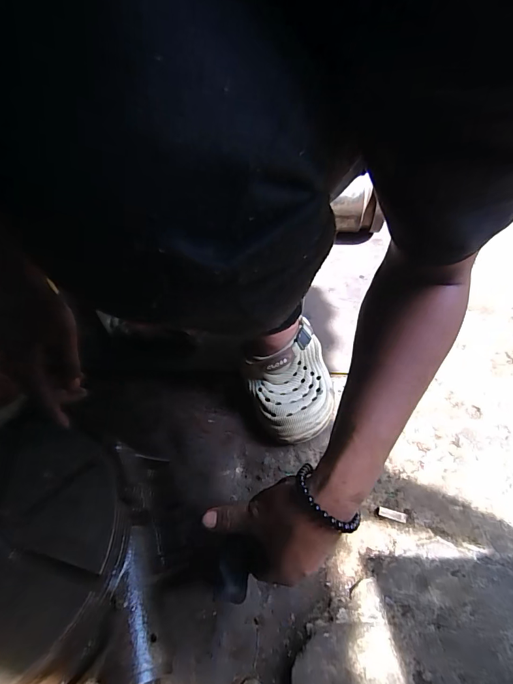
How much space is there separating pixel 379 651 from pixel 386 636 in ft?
0.049

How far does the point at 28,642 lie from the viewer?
303 millimetres

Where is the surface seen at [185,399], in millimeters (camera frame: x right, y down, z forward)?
(-114, 93, 589)

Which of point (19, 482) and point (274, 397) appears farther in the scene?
point (274, 397)

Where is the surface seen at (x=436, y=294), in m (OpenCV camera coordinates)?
(0.140, -0.037, 0.286)

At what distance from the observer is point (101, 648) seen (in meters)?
0.335

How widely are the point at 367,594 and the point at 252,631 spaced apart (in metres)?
0.129

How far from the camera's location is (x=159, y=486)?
0.472m

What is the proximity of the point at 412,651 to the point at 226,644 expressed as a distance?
186 millimetres

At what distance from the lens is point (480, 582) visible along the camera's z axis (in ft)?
1.296

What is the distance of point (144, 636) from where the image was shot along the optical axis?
0.343 m

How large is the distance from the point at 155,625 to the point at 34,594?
0.115 metres

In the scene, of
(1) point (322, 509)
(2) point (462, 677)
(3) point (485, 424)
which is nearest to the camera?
(1) point (322, 509)

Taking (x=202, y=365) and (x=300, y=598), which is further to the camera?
(x=202, y=365)

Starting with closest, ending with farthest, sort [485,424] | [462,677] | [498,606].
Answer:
[462,677], [498,606], [485,424]

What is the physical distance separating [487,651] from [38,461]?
0.499m

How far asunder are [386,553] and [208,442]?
0.266 meters

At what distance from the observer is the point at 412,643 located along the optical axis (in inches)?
14.32

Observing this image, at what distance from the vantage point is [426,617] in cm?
37.7

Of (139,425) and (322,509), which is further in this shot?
(139,425)

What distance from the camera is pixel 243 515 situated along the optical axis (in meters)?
0.316

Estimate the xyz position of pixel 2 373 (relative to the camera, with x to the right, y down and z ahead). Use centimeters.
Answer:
(-36.9, 4.5, 53.3)

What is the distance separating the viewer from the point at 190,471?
508 mm
